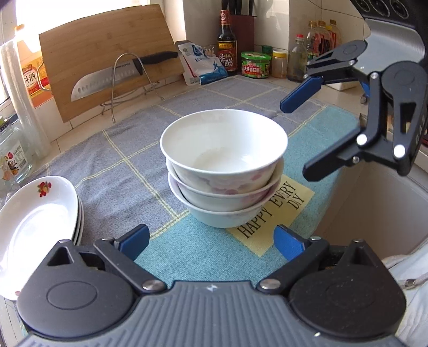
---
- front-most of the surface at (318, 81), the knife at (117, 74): the surface at (318, 81)
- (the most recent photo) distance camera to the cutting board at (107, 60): 14.3 inches
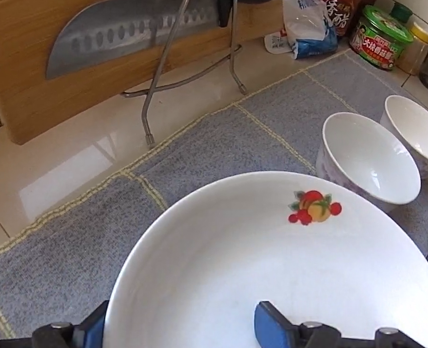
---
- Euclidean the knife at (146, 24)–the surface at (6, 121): 5.1 inches
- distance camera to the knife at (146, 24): 10.1 inches
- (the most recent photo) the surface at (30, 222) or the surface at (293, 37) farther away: the surface at (293, 37)
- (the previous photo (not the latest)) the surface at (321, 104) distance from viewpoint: 17.1 inches
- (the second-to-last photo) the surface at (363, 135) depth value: 3.5 inches
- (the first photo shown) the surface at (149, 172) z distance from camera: 10.9 inches
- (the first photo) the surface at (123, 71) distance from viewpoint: 15.3 inches
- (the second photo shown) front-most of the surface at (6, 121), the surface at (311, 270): the surface at (311, 270)
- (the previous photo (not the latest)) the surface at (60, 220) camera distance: 7.9 inches
